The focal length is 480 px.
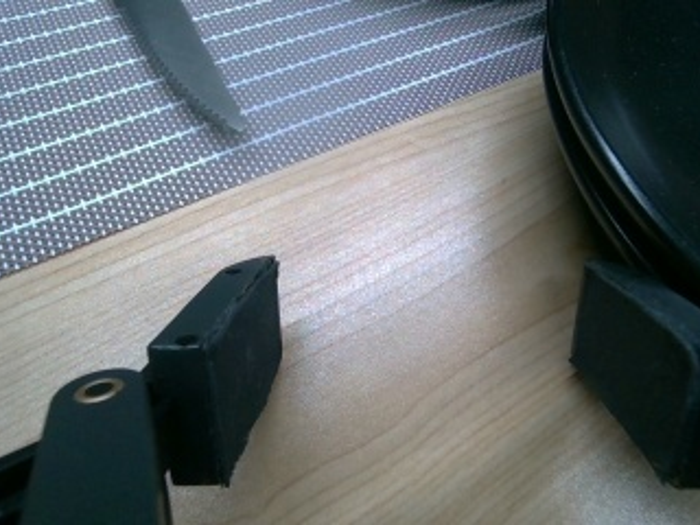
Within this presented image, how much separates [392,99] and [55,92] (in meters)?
0.101

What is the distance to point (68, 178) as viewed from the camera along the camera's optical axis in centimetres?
13.0

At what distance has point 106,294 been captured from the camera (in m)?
0.112

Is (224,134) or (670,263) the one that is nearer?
(670,263)

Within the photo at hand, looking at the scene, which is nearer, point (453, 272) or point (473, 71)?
point (453, 272)

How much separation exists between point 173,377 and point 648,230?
0.079 metres

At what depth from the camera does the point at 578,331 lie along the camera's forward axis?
0.091 m

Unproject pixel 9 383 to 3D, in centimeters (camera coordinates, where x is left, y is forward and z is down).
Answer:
(7.0, 10.2, 2.5)

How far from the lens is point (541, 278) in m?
0.116

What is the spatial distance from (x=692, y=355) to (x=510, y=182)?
0.081m

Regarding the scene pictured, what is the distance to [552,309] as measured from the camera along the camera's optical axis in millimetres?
112

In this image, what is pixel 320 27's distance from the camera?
0.546 feet

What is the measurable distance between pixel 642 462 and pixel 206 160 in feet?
0.421

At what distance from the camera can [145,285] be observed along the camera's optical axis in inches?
4.47

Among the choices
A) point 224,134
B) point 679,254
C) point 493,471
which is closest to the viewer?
point 679,254

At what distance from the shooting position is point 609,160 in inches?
3.41

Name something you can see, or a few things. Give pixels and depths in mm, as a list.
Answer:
- placemat (31, 143): 136 mm
- knife (189, 66): 150 mm

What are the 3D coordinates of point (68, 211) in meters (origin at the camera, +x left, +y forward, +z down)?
(0.070, 0.124, -0.013)
